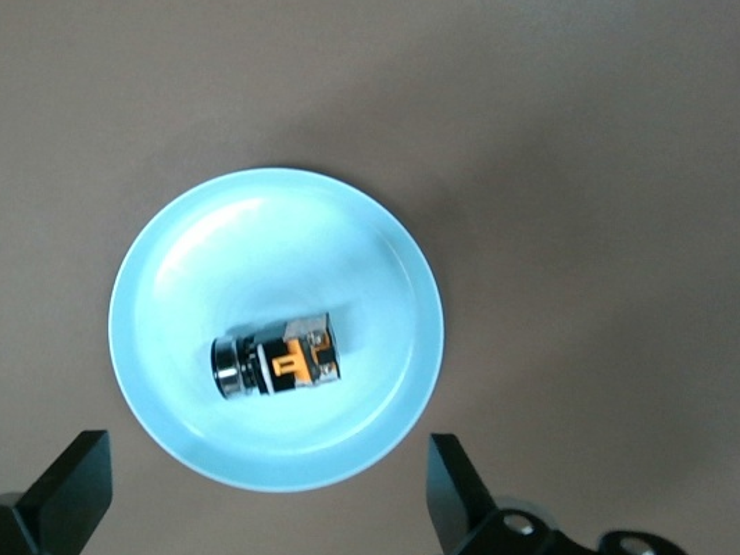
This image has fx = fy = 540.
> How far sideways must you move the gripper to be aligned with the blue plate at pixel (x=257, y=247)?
Left: 15 mm.
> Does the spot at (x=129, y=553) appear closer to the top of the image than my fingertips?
No.
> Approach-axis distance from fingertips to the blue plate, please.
About 142 mm.
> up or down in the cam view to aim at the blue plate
Up.
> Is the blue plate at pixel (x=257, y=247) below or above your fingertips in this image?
Above.
